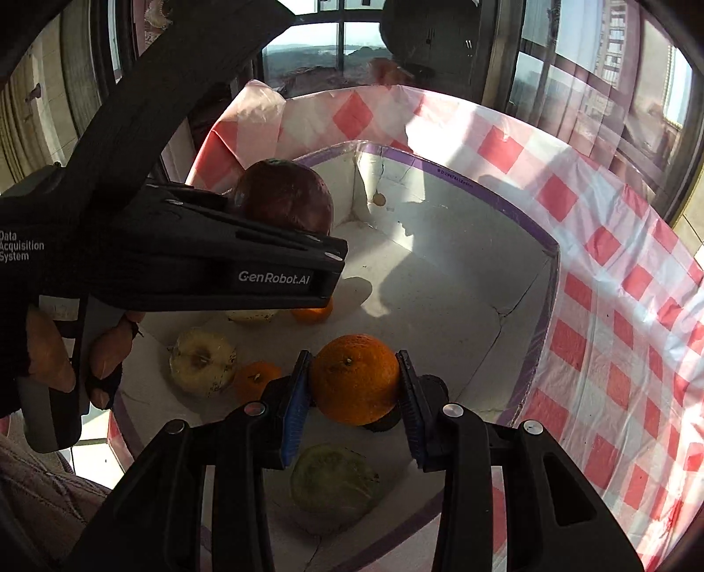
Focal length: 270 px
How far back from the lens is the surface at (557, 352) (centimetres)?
24.9 centimetres

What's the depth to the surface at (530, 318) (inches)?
6.8 inches

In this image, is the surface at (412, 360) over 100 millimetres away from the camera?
yes

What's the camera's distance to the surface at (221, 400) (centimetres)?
21.6 centimetres

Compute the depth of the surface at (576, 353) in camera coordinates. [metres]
0.246 metres

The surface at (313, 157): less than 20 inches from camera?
yes

